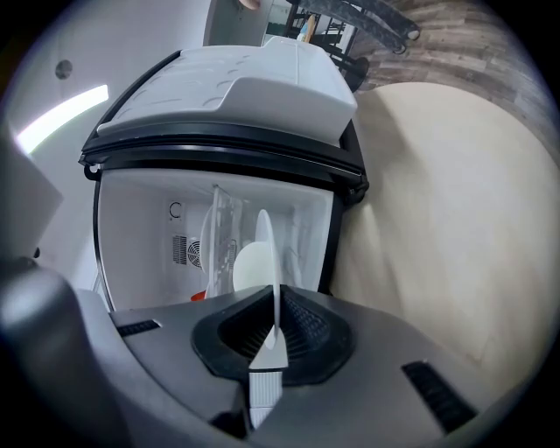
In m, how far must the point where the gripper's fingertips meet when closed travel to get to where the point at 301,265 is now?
0.157

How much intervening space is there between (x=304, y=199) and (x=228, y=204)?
0.161 meters

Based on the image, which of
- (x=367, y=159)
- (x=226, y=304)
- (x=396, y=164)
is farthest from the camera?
(x=367, y=159)

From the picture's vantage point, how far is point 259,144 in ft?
0.384

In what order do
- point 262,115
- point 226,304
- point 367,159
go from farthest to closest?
point 367,159 → point 262,115 → point 226,304

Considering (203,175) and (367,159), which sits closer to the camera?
(203,175)

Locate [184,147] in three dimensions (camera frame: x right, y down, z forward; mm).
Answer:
(-100, -78, 108)

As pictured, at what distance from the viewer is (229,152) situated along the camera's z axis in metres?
0.117

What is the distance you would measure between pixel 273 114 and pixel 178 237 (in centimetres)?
41.4

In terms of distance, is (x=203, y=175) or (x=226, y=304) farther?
(x=203, y=175)

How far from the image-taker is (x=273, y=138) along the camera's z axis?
11.7 centimetres

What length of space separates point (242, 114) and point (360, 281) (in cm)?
25.6

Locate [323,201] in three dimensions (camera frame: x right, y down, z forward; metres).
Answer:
(0.065, -0.031, 0.193)

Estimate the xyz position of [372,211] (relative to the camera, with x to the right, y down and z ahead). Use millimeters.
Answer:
(134, -16, 170)

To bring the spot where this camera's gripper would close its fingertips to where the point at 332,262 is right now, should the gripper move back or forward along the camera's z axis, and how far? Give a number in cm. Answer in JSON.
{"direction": "forward", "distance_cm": 8.9}

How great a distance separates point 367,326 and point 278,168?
0.493ft

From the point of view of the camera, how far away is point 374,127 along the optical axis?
0.163 metres

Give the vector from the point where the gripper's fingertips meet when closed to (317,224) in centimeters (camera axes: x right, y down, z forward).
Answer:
(6.7, -5.0, 10.6)

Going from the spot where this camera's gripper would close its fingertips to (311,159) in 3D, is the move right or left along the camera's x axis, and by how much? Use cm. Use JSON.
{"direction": "right", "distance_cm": 4.0}

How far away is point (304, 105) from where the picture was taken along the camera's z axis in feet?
0.316

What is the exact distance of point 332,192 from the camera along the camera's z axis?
184mm

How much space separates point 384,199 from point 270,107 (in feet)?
0.574

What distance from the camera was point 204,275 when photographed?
1.197ft

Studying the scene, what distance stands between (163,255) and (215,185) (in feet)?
1.143

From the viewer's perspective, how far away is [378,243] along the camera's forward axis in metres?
0.153

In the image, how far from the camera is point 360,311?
61 mm

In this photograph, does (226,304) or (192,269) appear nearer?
(226,304)
